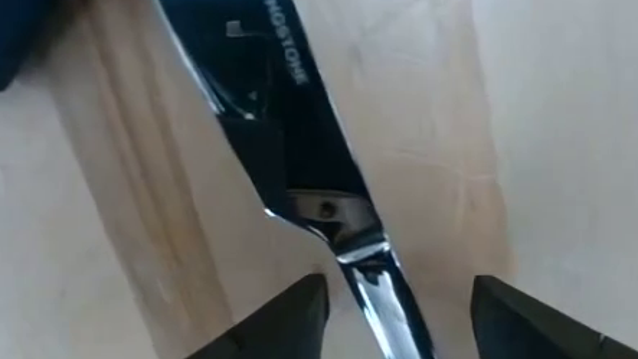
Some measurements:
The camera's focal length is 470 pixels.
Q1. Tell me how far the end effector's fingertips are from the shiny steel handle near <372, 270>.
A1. Approx. 0.01 metres.

